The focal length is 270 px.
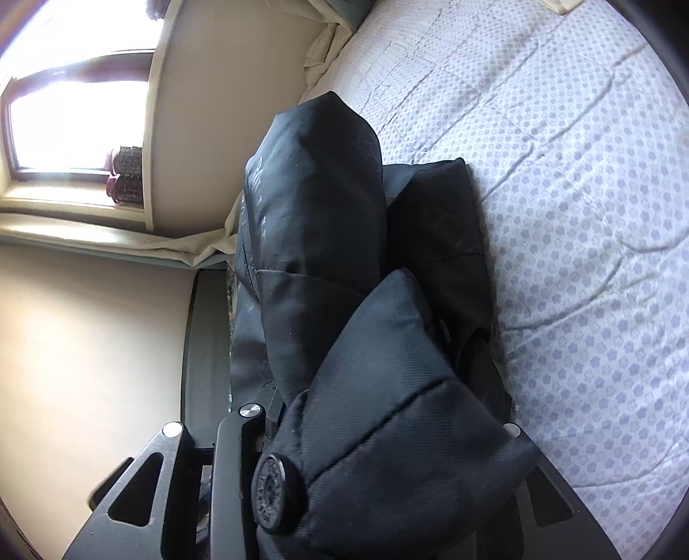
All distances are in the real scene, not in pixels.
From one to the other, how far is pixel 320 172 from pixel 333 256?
0.040m

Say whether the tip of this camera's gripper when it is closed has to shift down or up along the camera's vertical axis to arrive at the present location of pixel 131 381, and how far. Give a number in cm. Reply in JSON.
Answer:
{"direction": "down", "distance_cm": 35.8}

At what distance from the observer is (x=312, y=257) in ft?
0.335

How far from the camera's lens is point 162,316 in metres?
1.103

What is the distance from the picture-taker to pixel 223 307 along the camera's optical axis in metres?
1.240

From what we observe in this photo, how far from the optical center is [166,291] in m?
1.164

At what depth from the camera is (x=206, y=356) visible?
1.099 meters

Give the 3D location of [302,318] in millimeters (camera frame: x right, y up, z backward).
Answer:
(-14, -8, -98)

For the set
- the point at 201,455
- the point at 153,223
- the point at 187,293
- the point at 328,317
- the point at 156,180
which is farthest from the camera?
the point at 187,293

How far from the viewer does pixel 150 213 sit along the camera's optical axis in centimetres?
93.6

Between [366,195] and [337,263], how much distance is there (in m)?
0.037

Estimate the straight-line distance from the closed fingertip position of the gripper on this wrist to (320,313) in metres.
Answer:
0.043

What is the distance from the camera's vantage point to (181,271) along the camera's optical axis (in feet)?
4.091

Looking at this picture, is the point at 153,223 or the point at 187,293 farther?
the point at 187,293

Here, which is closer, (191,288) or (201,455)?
(201,455)

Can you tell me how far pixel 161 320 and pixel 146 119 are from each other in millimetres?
913

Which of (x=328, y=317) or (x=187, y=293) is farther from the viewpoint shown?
(x=187, y=293)

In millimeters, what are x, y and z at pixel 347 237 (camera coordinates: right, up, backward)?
(3, 24, -106)

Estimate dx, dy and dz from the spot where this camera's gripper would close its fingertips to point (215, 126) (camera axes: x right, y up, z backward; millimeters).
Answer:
(-413, 600, -556)

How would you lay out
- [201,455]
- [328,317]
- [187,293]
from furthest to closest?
[187,293] > [328,317] > [201,455]

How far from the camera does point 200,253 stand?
1.006 m

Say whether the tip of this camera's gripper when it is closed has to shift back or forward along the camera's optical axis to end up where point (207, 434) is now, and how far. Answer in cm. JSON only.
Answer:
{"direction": "back", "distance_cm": 5.8}

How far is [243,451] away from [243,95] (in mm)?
906

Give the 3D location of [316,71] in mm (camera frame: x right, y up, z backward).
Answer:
(-58, 562, -494)

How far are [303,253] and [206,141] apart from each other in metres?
0.924

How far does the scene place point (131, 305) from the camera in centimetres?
104.6

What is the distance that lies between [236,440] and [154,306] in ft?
4.488
